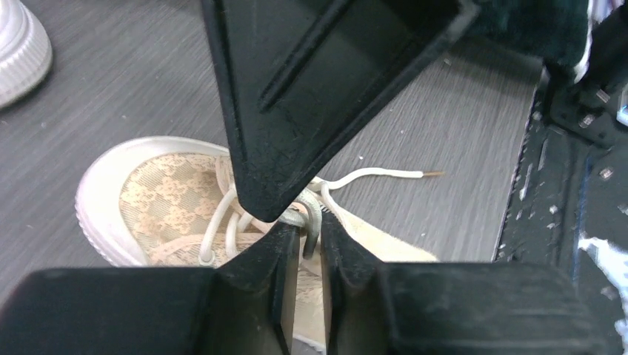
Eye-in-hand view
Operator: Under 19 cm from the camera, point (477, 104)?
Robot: No.
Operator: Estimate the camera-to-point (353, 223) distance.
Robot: 18.6 cm.
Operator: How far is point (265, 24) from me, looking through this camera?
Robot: 7.9 cm.
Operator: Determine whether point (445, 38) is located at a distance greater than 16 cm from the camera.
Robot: No.
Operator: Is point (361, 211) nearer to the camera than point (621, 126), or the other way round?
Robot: Point (361, 211).
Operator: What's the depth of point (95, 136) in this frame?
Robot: 23.5 cm.
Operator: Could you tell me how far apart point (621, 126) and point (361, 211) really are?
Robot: 29.9 cm.
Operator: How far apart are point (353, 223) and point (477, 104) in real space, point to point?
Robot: 21.3 cm.
